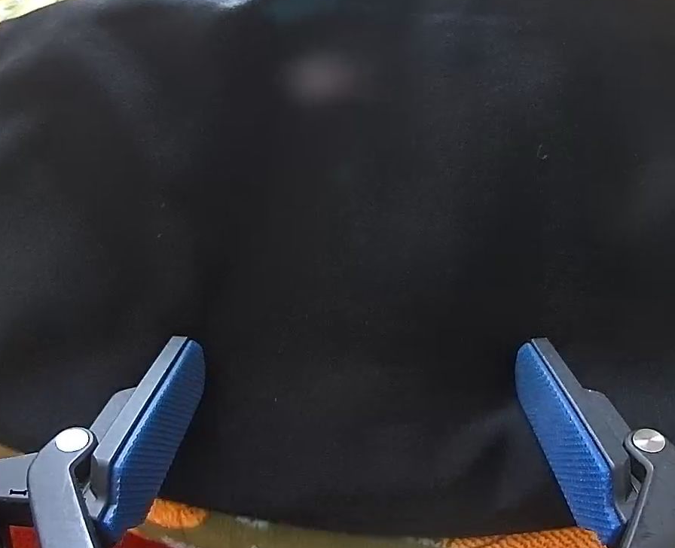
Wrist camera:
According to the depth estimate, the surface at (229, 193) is 122 mm from the camera.
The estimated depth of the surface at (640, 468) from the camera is 63 mm.
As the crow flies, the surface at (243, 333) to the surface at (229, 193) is 39 mm.
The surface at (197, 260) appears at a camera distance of 115 mm.
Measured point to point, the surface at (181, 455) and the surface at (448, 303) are 73 mm apart.
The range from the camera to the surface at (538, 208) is 112 mm.
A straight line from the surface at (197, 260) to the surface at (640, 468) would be 108 mm long.
